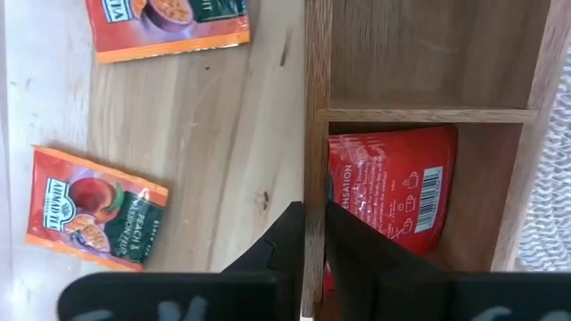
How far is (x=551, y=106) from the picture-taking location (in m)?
0.092

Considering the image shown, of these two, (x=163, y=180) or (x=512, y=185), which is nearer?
(x=512, y=185)

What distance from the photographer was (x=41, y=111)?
152 millimetres

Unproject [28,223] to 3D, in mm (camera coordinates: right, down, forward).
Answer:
(-151, 36, 169)

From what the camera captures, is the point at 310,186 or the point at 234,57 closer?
the point at 310,186

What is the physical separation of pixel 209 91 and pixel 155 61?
0.097 ft

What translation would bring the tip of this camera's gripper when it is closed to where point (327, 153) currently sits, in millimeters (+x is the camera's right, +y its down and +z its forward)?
(3, -21, -13)

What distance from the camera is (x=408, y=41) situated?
0.128m

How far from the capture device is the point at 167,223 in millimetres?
166

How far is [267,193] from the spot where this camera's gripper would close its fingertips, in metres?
0.053

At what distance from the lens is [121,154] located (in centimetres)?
15.7

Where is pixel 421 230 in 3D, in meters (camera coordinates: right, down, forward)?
(0.060, 0.030, 0.127)

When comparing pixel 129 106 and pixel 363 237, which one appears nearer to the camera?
pixel 363 237

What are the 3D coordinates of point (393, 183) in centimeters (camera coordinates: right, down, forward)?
(4.3, 0.8, 11.5)

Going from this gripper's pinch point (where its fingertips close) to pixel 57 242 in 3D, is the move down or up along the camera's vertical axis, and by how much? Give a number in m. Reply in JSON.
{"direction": "down", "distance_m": 0.029}

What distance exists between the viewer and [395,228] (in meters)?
0.122

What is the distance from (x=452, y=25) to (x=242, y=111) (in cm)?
10.3

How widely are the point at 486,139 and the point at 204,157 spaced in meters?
0.127

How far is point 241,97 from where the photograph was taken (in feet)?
0.474

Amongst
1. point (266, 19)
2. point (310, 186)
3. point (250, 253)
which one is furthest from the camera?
point (266, 19)

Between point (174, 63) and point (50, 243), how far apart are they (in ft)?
0.438

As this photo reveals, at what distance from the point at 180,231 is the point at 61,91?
0.097 metres

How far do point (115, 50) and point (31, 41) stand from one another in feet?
0.147

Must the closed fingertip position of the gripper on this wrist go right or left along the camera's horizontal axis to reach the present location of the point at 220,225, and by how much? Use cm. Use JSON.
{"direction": "left", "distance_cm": 4.8}

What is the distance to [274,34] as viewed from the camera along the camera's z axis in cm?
13.6

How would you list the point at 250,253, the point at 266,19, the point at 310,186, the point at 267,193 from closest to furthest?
the point at 250,253 → the point at 310,186 → the point at 266,19 → the point at 267,193

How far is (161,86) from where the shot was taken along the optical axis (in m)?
0.145
